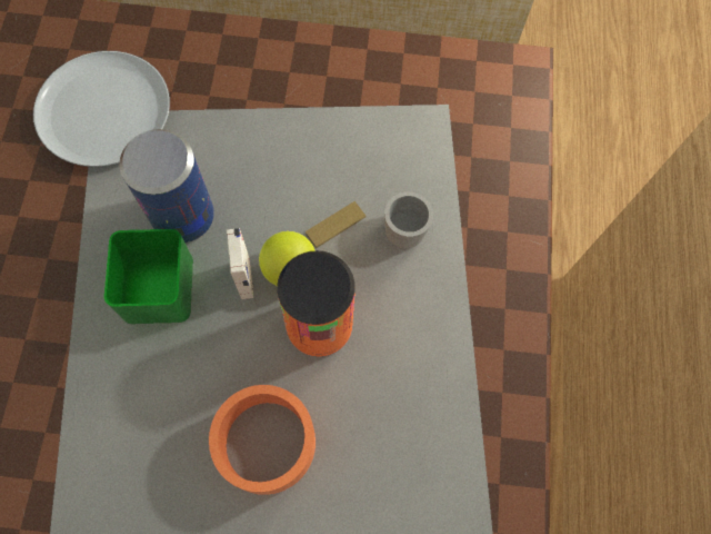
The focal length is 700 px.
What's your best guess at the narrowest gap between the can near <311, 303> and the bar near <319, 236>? 5.0 cm
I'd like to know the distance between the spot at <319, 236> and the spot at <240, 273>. 11.9 cm
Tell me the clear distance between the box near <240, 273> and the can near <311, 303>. 3.9 cm
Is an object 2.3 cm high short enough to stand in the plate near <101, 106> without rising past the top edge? No
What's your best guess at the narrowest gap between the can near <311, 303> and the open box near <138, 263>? 9.7 cm
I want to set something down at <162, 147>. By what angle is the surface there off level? 0°
